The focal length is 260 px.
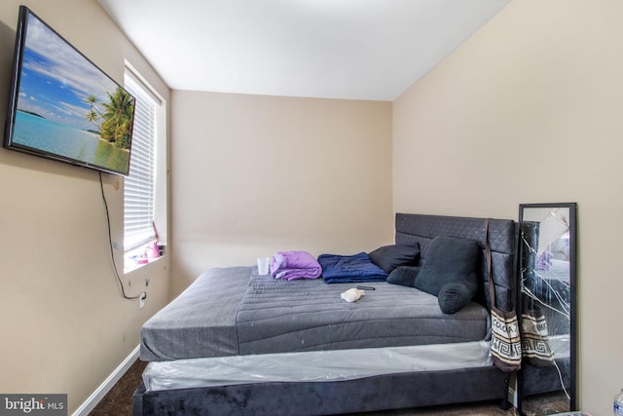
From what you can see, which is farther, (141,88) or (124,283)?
(141,88)

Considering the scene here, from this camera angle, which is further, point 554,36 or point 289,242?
point 289,242

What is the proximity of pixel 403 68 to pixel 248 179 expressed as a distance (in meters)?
2.07

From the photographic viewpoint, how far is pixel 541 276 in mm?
1547

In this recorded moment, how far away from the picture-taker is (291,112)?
3.25 m

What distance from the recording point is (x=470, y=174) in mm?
2102

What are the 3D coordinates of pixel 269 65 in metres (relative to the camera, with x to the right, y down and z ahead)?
(-0.41, -1.39, 2.53)

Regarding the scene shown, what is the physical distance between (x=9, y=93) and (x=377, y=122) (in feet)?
10.6

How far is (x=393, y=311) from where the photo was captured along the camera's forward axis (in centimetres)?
165

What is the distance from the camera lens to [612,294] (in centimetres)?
125

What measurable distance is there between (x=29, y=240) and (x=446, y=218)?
9.01 ft

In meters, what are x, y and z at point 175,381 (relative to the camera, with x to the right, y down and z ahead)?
(-0.75, 0.95, 1.42)

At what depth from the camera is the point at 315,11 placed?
1815 millimetres

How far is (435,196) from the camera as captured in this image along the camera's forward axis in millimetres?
2551

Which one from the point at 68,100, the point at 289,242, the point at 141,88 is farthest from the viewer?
the point at 289,242

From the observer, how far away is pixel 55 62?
4.23ft

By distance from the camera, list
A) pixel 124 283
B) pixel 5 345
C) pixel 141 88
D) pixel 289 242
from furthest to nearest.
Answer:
1. pixel 289 242
2. pixel 141 88
3. pixel 124 283
4. pixel 5 345

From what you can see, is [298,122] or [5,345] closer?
[5,345]

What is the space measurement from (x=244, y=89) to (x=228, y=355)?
274 cm

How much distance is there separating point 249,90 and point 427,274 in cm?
272

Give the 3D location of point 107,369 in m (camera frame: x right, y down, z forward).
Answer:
(-1.47, 1.16, 1.87)

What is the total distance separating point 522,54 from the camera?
5.51 ft

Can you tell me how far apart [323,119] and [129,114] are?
6.83ft
